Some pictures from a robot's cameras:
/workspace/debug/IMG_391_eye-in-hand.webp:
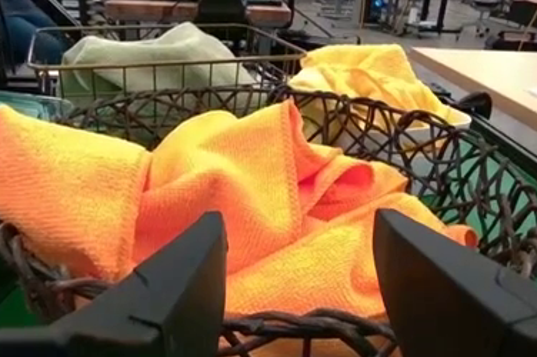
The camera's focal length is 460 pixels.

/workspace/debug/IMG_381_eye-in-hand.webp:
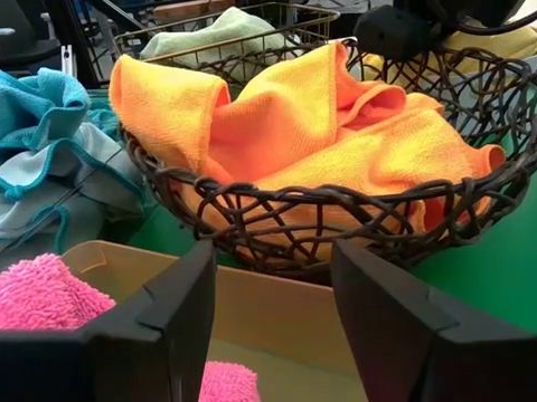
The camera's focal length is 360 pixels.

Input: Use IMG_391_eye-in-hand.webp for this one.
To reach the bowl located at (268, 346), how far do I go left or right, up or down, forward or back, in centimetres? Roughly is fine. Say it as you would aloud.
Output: Zero centimetres left, seven centimetres down, four centimetres forward
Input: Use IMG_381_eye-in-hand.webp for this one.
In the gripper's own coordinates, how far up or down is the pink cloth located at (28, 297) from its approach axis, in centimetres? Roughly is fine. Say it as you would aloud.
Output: Two centimetres down
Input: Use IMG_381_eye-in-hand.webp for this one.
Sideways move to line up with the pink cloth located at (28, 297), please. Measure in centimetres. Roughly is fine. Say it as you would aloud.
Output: Eight centimetres left
